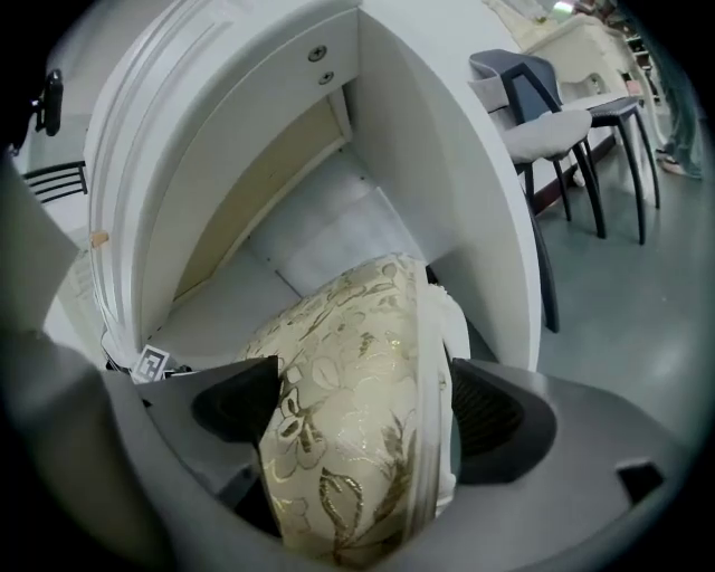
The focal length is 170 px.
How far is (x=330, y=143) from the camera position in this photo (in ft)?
0.924

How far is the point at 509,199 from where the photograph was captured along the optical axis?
82 millimetres

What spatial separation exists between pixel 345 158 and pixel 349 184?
9.9 centimetres

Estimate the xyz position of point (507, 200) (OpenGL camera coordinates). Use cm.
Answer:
(9.6, 5.2, -8.3)

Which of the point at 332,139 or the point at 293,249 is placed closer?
the point at 332,139

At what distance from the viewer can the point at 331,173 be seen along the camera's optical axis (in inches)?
21.86

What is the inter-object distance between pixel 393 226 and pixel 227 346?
705 mm

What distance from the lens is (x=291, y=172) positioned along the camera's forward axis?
28.5cm

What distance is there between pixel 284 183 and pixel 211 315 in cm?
40.6

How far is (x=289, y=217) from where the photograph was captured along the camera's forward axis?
2.054 ft

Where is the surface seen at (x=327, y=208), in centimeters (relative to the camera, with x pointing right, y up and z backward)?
(-12.4, 27.9, -61.8)

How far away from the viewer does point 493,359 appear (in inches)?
15.17

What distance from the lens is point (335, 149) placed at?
0.978ft

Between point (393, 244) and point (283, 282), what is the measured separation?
529 mm

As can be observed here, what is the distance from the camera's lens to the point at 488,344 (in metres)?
0.406

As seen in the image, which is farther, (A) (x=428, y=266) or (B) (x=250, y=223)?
(A) (x=428, y=266)

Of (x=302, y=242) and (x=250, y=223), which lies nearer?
(x=250, y=223)
